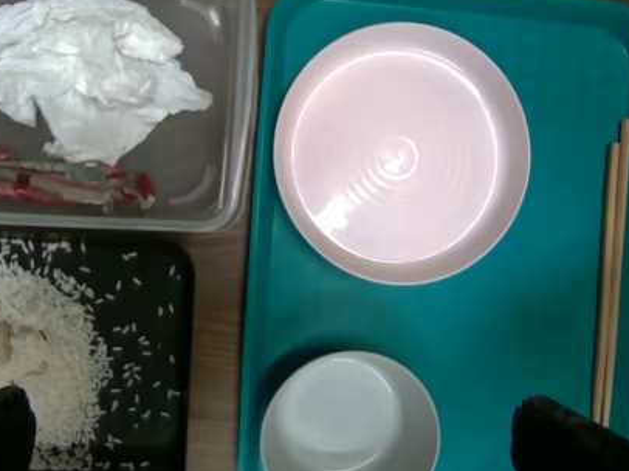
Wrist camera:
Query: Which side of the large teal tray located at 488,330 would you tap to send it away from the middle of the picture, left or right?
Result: left
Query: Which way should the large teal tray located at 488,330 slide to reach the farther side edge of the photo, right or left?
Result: left
